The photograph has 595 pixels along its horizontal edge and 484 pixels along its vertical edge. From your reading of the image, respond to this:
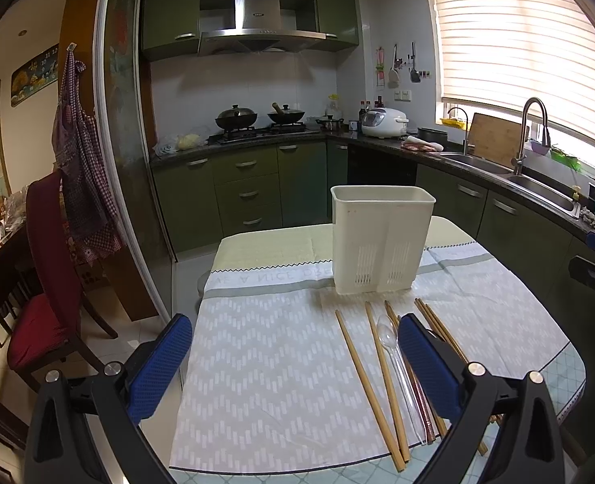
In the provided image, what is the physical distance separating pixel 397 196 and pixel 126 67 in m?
1.526

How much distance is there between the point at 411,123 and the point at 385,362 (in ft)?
6.105

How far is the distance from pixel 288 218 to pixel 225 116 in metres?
0.936

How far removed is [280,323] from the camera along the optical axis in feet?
1.117

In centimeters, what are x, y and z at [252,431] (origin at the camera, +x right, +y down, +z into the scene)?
(-4.7, 19.8, 20.2)

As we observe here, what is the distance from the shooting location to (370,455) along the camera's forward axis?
6.72 inches

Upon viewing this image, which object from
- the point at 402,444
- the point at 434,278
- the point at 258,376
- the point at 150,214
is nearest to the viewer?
the point at 402,444

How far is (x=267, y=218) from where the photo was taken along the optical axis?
1.914m

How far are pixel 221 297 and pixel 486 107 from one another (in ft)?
5.614

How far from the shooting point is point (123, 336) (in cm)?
111.5

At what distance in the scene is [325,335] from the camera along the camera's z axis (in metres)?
0.319

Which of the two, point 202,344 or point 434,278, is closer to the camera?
point 202,344

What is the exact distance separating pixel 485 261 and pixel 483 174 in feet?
1.884

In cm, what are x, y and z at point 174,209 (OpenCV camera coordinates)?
(-85.2, -22.9, 157.7)

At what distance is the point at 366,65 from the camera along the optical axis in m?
1.691

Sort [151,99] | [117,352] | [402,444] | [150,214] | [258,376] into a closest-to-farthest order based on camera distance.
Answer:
[402,444] < [258,376] < [117,352] < [150,214] < [151,99]

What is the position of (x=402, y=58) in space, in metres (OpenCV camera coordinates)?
(0.810, -1.415, 1.404)

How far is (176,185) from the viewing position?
150.0 cm

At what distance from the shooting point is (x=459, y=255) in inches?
17.96

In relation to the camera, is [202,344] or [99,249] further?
[99,249]

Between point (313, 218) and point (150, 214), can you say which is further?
point (313, 218)

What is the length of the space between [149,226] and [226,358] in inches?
47.99

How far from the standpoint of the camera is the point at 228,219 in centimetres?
178.3
